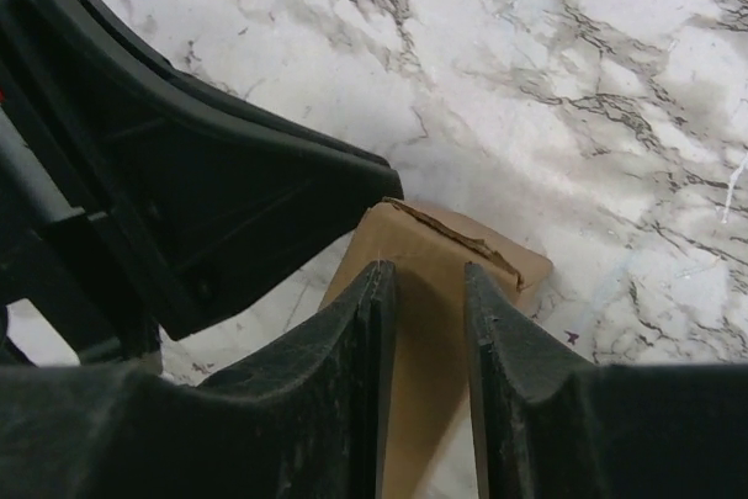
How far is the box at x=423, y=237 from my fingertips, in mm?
Close to 14mm.
